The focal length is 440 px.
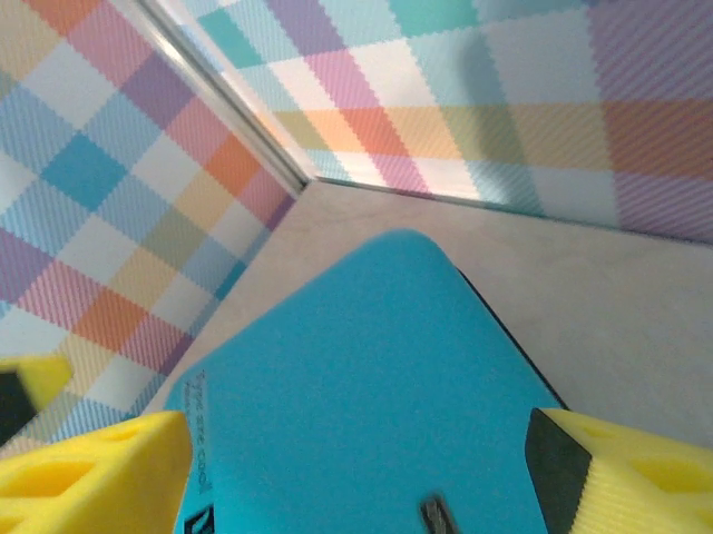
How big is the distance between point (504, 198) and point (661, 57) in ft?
0.874

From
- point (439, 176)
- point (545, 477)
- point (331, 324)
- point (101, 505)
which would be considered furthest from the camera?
point (439, 176)

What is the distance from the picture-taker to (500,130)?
1.555 feet

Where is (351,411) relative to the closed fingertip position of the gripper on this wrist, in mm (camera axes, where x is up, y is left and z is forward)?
(-59, 1, 196)

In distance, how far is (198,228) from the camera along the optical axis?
0.807 m

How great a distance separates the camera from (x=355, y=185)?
2.620ft

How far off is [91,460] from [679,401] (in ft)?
1.459

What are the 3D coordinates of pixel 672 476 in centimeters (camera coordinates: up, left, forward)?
(-3.4, -5.2, 7.1)

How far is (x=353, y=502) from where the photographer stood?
0.254 metres

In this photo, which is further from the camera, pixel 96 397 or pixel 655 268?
pixel 96 397

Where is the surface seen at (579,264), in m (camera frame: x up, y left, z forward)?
(0.005, -0.252, 0.481)

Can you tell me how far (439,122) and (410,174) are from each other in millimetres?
141

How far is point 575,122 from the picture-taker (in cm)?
40.9

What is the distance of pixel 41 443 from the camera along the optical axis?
0.711 m

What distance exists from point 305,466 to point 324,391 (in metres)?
0.051

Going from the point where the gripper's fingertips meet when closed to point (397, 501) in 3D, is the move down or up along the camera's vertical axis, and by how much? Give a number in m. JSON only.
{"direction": "down", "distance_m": 0.094}

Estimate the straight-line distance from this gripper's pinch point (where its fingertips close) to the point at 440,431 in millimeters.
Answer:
177

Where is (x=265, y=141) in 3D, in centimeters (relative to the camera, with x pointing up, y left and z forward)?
(24.2, 16.3, 83.5)

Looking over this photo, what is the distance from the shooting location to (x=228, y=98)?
0.764m

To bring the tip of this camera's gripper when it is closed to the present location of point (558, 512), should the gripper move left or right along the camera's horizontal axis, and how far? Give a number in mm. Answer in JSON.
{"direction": "right", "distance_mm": 37}

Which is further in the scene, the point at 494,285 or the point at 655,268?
the point at 494,285

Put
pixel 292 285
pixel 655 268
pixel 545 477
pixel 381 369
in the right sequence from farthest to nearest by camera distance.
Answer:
pixel 292 285, pixel 655 268, pixel 381 369, pixel 545 477

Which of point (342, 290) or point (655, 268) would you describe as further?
point (655, 268)

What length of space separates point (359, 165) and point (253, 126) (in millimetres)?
231

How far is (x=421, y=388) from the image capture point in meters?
0.273

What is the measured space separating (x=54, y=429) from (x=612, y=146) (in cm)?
88.9

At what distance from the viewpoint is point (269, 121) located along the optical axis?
30.80 inches
